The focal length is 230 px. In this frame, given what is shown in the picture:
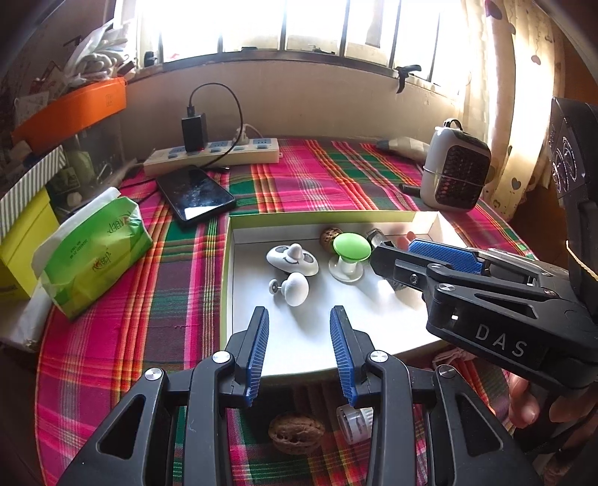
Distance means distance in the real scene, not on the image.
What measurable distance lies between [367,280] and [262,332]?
5.31 inches

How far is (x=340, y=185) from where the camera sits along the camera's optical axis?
1.113 ft

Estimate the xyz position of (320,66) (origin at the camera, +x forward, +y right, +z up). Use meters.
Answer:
(0.395, 0.050, 0.429)

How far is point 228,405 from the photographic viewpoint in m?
0.064

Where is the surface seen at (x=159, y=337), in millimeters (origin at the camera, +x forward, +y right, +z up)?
(152, -112, -67)

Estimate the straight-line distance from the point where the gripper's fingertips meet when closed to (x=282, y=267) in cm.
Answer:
6.3

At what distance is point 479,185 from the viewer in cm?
27.2

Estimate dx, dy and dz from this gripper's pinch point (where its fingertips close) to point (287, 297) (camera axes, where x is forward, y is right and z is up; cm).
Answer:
(4.2, -0.8, 0.2)

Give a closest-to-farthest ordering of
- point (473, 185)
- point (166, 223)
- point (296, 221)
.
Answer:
1. point (296, 221)
2. point (166, 223)
3. point (473, 185)

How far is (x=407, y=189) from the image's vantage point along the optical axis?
1.132 feet

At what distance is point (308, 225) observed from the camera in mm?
227

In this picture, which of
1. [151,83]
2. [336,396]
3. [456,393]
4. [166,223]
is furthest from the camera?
[151,83]

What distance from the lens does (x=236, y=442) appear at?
0.107m

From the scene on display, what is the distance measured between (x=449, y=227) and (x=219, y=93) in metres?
0.509

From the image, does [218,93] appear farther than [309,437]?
Yes

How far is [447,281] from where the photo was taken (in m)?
0.086

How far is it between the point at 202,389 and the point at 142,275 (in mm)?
183

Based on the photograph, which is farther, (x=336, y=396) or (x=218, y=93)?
(x=218, y=93)

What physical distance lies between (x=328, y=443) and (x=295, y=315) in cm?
10.2

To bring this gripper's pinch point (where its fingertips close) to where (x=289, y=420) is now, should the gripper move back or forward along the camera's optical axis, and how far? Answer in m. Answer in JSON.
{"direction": "back", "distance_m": 0.027}

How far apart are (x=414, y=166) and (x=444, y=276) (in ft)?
1.510

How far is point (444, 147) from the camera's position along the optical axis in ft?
0.819

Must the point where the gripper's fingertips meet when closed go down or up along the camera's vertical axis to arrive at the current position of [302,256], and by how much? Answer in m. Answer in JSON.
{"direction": "up", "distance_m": 0.033}

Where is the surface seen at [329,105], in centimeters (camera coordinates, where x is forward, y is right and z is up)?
(47.0, 7.4, 35.8)

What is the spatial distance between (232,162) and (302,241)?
226 mm

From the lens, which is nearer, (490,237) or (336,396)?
(336,396)

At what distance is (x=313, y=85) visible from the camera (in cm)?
42.8
